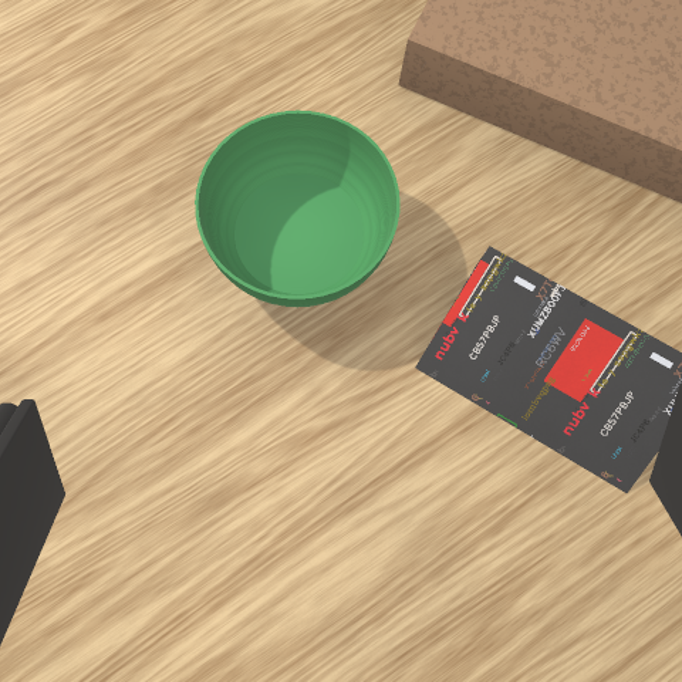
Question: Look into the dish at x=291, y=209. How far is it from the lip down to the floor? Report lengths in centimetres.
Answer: 2.9 cm.

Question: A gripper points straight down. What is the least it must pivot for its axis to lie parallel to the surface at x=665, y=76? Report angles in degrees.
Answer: 90 degrees.

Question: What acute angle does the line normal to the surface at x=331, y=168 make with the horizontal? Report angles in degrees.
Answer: 37 degrees.

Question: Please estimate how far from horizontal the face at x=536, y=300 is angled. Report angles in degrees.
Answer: 25 degrees.

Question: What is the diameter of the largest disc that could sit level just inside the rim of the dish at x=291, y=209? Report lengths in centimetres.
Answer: 7.2 cm.

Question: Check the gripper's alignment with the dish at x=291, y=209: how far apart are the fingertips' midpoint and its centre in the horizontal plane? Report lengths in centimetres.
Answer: 9.8 cm.

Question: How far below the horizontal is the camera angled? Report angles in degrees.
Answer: 76 degrees.

